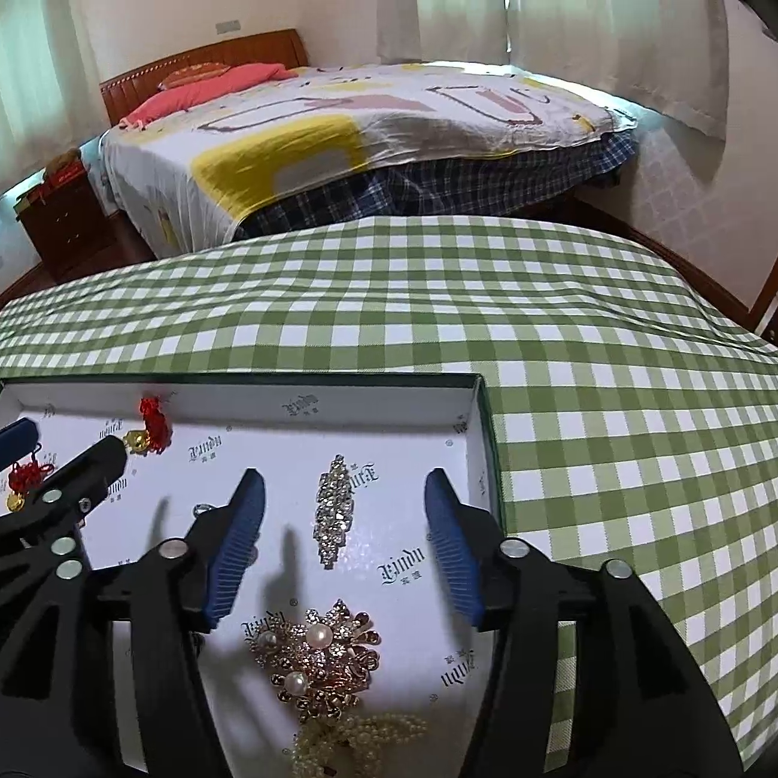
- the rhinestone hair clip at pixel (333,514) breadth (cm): 1.5
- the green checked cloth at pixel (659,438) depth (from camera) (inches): 5.7
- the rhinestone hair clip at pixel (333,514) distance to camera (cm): 14.8
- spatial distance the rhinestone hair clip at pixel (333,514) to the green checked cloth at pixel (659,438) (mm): 176
